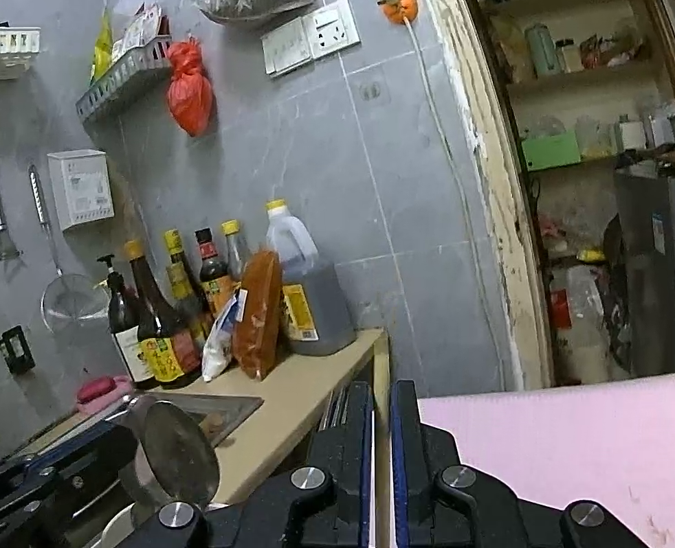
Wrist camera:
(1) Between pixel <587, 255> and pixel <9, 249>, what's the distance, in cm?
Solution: 192.4
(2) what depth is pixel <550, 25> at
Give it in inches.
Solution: 58.7
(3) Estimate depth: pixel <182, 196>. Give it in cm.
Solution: 84.4
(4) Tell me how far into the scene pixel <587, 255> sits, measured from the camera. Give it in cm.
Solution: 156.4
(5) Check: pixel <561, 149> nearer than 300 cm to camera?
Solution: Yes
